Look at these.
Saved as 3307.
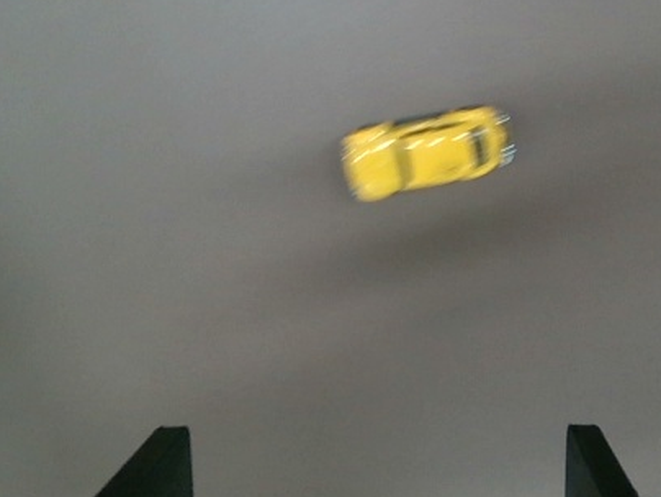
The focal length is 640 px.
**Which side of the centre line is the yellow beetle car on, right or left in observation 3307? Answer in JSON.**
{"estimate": "right"}

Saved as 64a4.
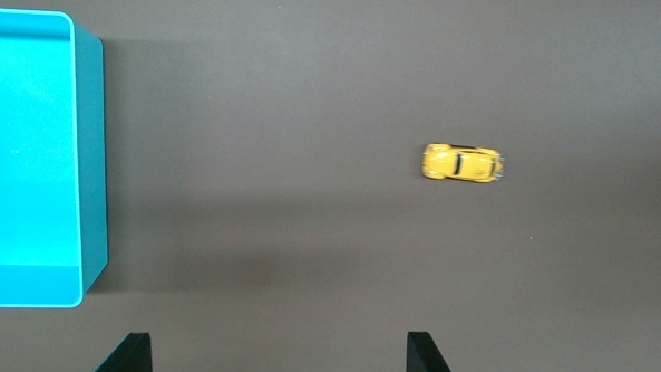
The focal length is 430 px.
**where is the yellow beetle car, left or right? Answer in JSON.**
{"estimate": "right"}

